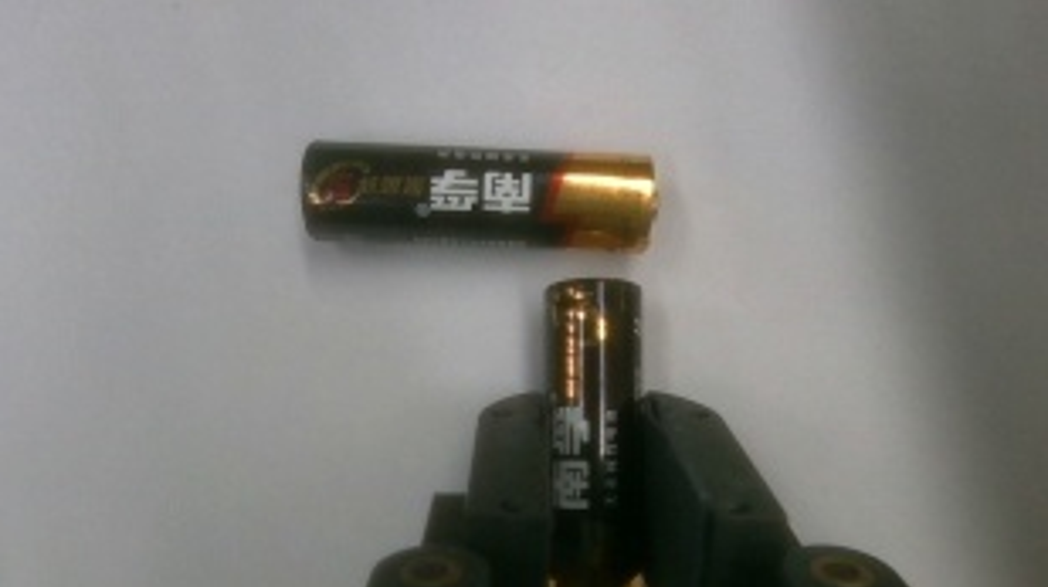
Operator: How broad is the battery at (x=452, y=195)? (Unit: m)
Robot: about 0.012 m
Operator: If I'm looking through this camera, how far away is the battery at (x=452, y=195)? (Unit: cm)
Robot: about 10.0 cm
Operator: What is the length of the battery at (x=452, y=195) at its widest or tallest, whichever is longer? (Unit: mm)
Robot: about 48 mm
